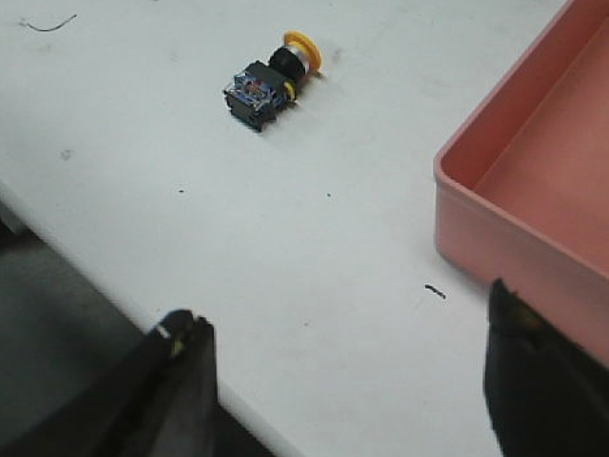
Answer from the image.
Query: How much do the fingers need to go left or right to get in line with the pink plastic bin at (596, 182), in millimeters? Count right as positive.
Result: +180
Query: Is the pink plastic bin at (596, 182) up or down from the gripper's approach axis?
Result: down
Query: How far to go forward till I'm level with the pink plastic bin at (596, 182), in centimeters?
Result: 33.0
